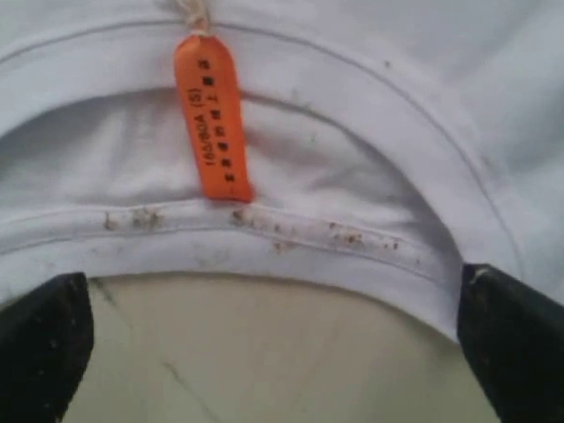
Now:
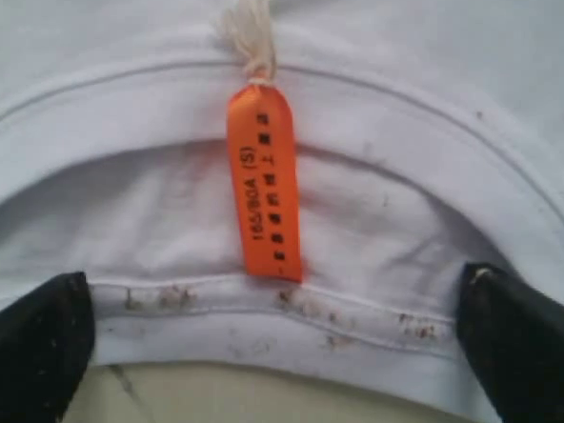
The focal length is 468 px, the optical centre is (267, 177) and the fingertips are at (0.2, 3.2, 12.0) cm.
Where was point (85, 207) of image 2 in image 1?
[64, 146]
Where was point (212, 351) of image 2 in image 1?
[181, 262]
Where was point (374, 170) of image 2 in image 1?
[304, 112]
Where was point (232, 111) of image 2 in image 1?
[178, 58]
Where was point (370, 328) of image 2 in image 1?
[307, 234]
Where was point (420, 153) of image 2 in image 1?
[340, 98]
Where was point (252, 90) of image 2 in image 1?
[194, 40]
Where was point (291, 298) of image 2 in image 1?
[242, 216]
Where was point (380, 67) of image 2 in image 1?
[303, 23]
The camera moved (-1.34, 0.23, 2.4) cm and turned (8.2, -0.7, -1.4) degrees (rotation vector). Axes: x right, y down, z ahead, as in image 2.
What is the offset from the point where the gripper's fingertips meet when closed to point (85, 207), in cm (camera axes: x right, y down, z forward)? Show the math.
Match in image 1: (64, 146)
Lens distortion: small
With the camera's turn undone = (64, 146) rotated by (-8.2, 0.7, 1.4) degrees = (71, 208)
Disparity in x = 71 - 85 = -14 px
Pixels from centre = 71 - 267 = -196 px
Depth = (focal length · move right - pixels from centre · move ahead) / disparity = (468 · (-1.34) - (-196) · 2.4) / (-14) = (-627.12 - (-470.4)) / (-14) = -156.72 / (-14) = 11.2 cm
Right of the camera = (x - centre x) · depth / focal length = (85 - 267) · 11.2 / 468 = -4.4 cm
Down from the camera = (y - centre y) · depth / focal length = (207 - 177) · 11.2 / 468 = 0.7 cm
Offset = (right, down, depth) - fingertips = (-4.4, 0.7, 11.2) - (0.2, 3.2, 12.0) = (-4.6, -2.5, -0.8) cm
Between the fingers? no
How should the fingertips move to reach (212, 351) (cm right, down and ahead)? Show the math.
Match in image 1: (181, 262)
Lens distortion: small
With the camera's turn undone = (181, 262) rotated by (-8.2, 0.7, 1.4) degrees = (181, 331)
Disparity in x = 181 - 212 = -31 px
Pixels from centre = 181 - 267 = -86 px
Depth = (focal length · move right - pixels from centre · move ahead) / disparity = (468 · (-1.34) - (-86) · 2.4) / (-31) = (-627.12 - (-206.4)) / (-31) = -420.72 / (-31) = 13.6 cm
Right of the camera = (x - centre x) · depth / focal length = (212 - 267) · 13.6 / 468 = -1.6 cm
Down from the camera = (y - centre y) · depth / focal length = (351 - 177) · 13.6 / 468 = 5.1 cm
Offset = (right, down, depth) - fingertips = (-1.6, 5.1, 13.6) - (0.2, 3.2, 12.0) = (-1.8, 1.9, 1.6) cm
Between the fingers? no
